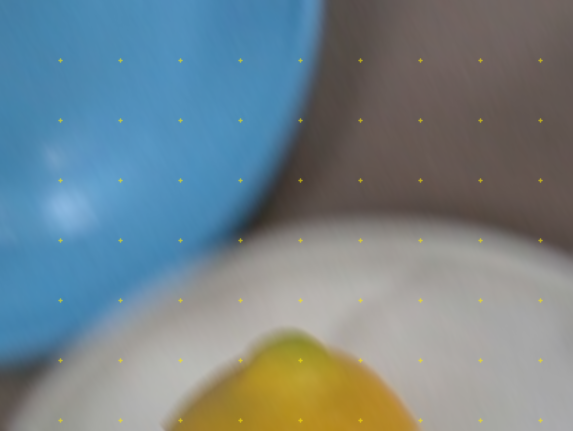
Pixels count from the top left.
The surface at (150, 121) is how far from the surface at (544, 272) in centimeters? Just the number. 11.6
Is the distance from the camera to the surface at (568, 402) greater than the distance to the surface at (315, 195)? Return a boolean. false
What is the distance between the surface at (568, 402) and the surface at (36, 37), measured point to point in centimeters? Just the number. 17.6
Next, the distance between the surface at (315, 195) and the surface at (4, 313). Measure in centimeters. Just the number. 9.1
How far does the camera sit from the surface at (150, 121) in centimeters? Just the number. 20.5
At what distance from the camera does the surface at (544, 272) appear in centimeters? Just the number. 18.7
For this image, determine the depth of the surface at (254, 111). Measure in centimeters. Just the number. 19.4
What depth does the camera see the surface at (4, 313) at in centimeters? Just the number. 19.9
